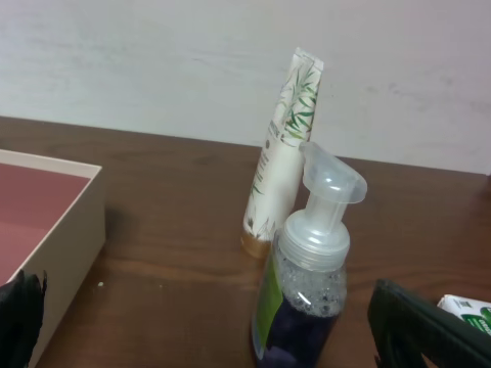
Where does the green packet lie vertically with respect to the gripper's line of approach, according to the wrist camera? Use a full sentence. In the eye-in-hand camera, the up/down gap between the gripper's aim and the green packet is 0.15 m down.
